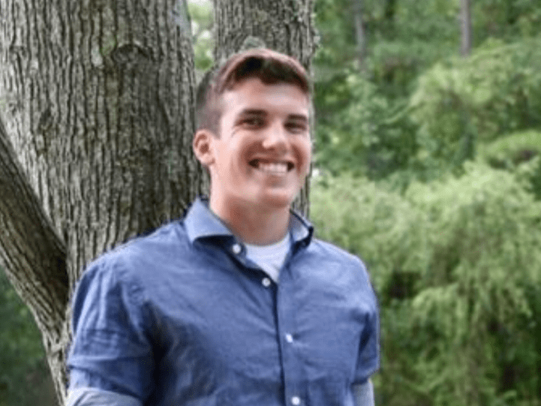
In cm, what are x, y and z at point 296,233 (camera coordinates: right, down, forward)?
(5, 6, 232)

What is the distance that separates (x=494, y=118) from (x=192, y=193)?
1109 centimetres

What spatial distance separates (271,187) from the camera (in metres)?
2.14

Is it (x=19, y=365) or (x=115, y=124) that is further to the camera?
(x=19, y=365)

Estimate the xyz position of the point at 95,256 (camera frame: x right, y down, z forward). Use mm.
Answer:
(-361, 110, 2526)

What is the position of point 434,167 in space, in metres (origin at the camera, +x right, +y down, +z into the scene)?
(1.99, -0.43, 14.82)

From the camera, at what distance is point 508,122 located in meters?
13.6

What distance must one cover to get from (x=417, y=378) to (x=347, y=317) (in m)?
10.7

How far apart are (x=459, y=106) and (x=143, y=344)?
11.4 m

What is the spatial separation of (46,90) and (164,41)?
0.28 m

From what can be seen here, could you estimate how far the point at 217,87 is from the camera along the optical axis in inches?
88.0

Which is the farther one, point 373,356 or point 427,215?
point 427,215

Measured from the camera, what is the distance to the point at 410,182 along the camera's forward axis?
1450 centimetres

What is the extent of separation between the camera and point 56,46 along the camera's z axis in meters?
2.57

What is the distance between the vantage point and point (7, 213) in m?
2.46

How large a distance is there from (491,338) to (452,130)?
2.52 meters

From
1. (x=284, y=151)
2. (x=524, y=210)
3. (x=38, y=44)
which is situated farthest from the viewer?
(x=524, y=210)

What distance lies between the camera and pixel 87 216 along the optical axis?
2.55 meters

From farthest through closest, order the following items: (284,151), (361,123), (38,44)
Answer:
1. (361,123)
2. (38,44)
3. (284,151)

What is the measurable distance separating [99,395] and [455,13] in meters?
17.4

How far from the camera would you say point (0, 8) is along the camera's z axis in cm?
267

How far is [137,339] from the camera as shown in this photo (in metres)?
2.07

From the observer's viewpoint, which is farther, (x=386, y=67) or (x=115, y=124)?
(x=386, y=67)
